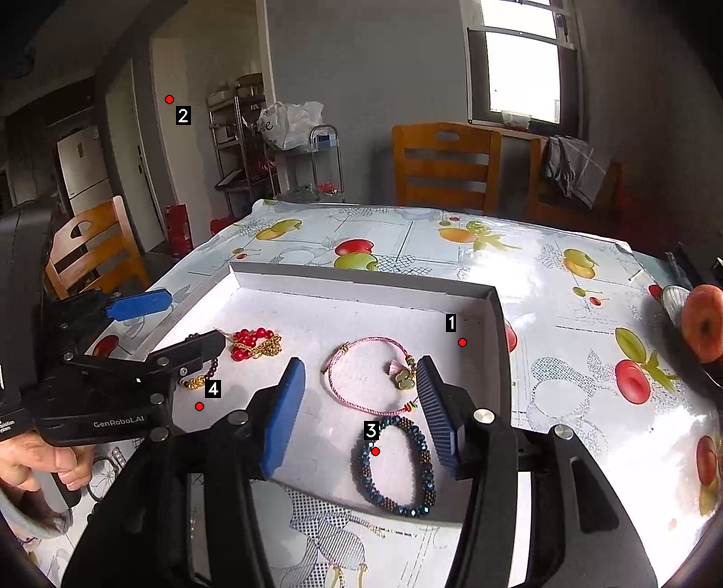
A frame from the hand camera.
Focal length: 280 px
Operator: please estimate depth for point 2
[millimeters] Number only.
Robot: 1367
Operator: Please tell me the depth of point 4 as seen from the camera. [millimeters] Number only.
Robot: 188
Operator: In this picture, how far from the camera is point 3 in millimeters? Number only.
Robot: 158
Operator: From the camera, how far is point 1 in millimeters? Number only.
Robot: 223
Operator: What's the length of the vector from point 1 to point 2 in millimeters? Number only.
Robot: 2481
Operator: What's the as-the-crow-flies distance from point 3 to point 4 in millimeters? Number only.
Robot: 145
